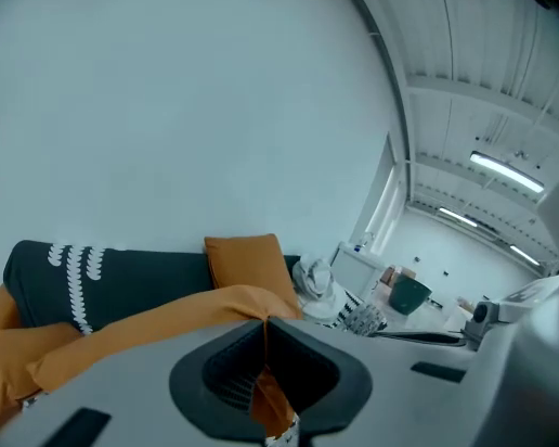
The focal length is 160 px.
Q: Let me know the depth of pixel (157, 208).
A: 47.4 cm
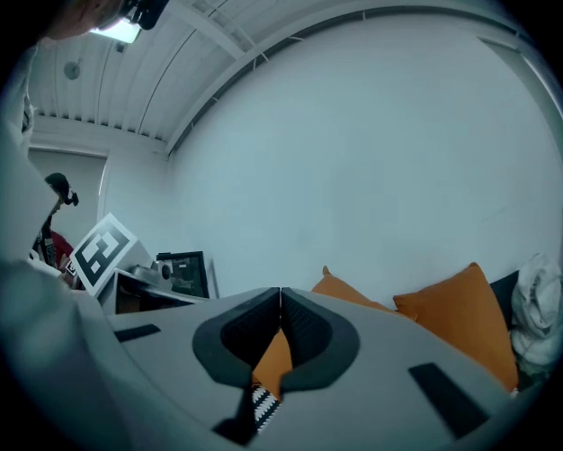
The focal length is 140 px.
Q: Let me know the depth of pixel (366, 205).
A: 50.6 cm
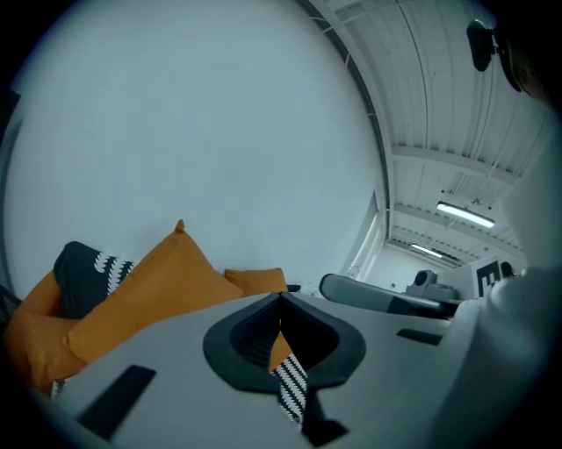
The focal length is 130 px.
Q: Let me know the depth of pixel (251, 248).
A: 69.9 cm
